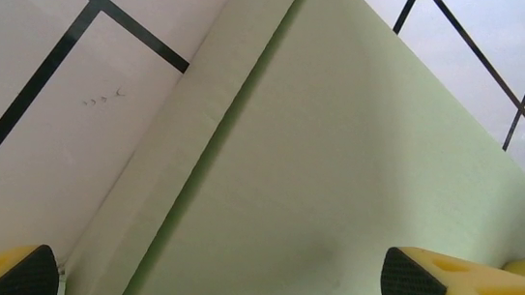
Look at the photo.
Where's the box near [312, 161] relative to the claw, left or right? -> Right
Camera distance of the box near [312, 161]? -> About 0.092 m
Work out whether, in its camera frame, the gripper shifts up or down to point straight at the box near [312, 161]. -> Up
